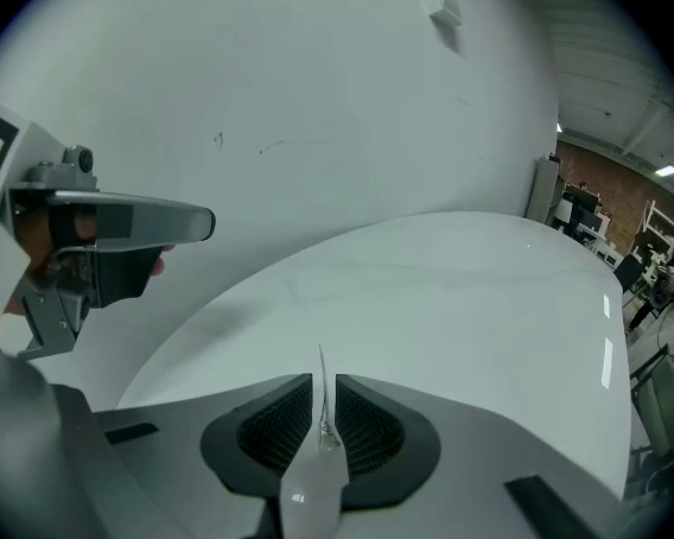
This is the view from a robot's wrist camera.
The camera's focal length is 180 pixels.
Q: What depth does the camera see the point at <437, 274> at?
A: 24.5 cm
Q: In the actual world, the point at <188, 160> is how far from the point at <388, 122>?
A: 35.9 cm
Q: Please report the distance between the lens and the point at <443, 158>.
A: 39.9 cm
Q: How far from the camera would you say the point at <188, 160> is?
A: 19.8 cm
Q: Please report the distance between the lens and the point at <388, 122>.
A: 30.3 cm
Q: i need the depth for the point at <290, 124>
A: 24.1 cm
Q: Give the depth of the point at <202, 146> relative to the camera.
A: 19.9 cm
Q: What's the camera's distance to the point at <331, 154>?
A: 29.4 cm
